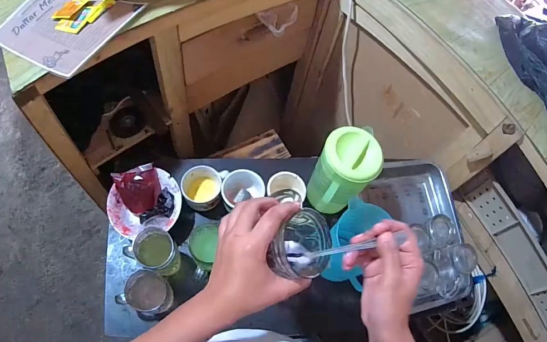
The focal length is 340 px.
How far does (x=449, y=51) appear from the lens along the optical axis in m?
0.656

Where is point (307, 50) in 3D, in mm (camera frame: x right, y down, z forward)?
(112, -381, 1044)

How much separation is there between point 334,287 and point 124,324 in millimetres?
430

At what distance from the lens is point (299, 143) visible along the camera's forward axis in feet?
4.494

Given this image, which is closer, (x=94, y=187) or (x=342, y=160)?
(x=342, y=160)

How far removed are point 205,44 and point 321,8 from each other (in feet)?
1.202

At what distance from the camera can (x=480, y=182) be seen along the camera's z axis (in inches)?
31.49

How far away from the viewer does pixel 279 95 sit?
1345 millimetres

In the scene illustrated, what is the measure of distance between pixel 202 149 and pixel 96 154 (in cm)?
34.6

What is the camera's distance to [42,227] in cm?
138.8

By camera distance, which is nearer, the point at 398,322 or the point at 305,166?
the point at 398,322

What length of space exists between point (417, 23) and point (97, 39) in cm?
66.9

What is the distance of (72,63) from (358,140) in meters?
0.521

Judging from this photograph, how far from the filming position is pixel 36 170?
1.520 meters

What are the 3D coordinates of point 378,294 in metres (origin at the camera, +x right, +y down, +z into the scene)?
(0.109, 0.124, 0.323)

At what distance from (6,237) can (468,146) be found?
195.9cm

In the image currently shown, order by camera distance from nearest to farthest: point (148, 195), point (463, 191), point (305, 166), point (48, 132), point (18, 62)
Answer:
point (18, 62)
point (48, 132)
point (148, 195)
point (305, 166)
point (463, 191)

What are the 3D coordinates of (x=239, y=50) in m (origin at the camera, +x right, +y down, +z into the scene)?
(-0.080, -0.295, 0.800)

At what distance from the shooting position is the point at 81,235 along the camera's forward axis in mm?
1417

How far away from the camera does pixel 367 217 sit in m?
0.569

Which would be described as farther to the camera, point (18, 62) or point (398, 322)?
point (18, 62)

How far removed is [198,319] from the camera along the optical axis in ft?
1.091

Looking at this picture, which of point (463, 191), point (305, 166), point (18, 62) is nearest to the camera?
point (18, 62)
